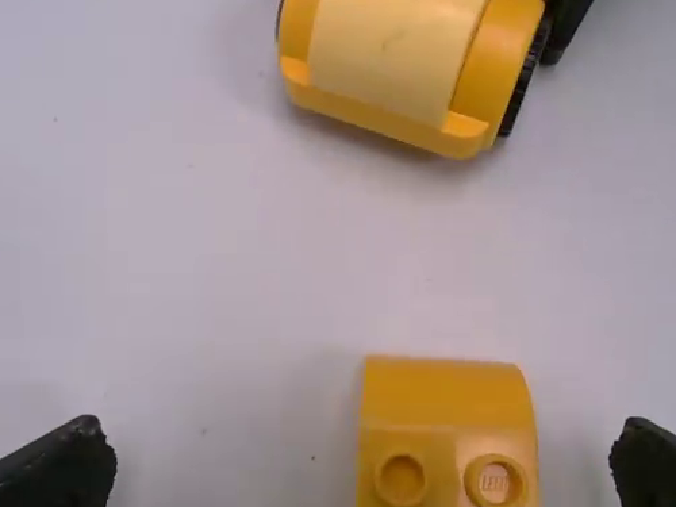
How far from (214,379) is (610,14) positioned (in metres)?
0.149

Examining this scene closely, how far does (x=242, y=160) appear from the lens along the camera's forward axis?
13.9 centimetres

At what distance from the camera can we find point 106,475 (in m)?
0.095

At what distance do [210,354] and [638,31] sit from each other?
147 mm

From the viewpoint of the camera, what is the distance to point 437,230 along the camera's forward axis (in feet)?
0.424

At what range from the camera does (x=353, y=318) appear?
0.122 metres

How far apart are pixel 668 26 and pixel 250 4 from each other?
0.122 m

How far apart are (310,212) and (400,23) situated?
0.049 meters

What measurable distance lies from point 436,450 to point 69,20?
0.157 metres

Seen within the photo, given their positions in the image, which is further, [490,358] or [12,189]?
[12,189]

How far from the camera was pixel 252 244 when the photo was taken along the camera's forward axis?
5.12 inches

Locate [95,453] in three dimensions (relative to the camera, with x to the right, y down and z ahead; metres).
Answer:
(-0.042, 0.034, 0.091)

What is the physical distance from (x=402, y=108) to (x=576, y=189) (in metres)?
0.052

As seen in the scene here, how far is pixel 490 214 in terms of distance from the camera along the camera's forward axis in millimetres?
130

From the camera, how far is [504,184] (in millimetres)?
133

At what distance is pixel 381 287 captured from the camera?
125mm

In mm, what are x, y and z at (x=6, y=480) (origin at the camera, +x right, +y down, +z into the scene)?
(-43, 30, 70)

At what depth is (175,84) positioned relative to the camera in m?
0.149

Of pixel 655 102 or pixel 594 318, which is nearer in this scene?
pixel 594 318

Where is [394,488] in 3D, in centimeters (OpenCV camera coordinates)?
(0.9, 3.9, 8.7)

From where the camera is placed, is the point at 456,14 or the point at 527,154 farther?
the point at 527,154
